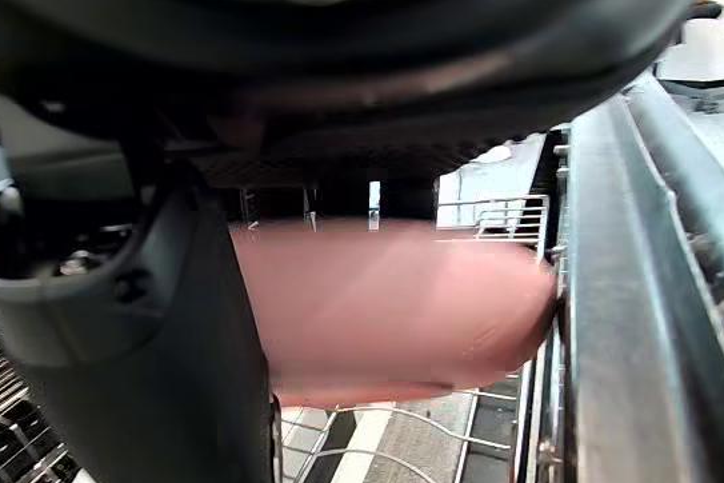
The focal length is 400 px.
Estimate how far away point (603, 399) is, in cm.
7.8
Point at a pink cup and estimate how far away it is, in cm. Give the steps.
Position in the image: (396, 308)
Endpoints: (393, 227), (398, 401)
Size in pixels = √((398 - 393)² + (401 - 227)²) = 174 px
True size ≈ 3.9 cm
Depth = focal length · true size / size in pixels = 400 · 3.9 / 174 = 9.0 cm
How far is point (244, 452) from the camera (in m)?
0.07
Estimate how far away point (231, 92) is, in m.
0.05
